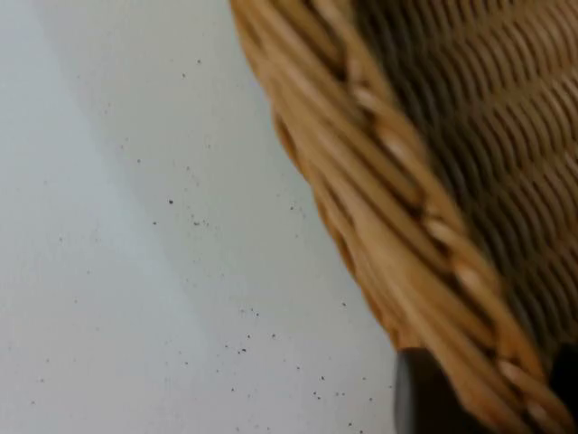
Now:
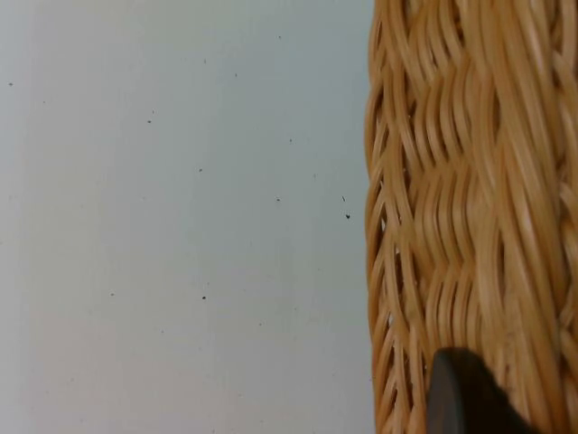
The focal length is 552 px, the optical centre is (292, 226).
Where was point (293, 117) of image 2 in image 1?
out of view
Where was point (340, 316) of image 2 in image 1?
[26, 124]
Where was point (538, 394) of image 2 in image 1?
moved
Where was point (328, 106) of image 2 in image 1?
out of view
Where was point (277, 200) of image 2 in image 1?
out of view
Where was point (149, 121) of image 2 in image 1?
out of view
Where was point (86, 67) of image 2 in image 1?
out of view
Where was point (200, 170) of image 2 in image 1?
out of view
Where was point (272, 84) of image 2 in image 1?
out of view
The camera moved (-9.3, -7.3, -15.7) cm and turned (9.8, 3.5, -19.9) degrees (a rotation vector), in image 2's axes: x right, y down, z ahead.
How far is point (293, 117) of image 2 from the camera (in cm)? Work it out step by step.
In image 1: out of view, so can't triangulate
Depth by eye ≈ 31.1 cm
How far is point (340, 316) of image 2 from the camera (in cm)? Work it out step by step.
In image 1: (26, 124)
Lens distortion: small
Corrected for the turn = (26, 124) rotated by (-9.8, -3.5, 19.9) degrees = (28, 127)
Parallax in x = 28 - 340 = -312 px
Pixels from centre = 28 - 292 = -264 px
Depth = (focal length · move right - pixels from centre · move ahead) / parallax = (552 · (-9.3) - (-264) · (-15.7)) / (-312) = (-5133.6 - 4144.8) / (-312) = -9278.4 / (-312) = 29.7 cm
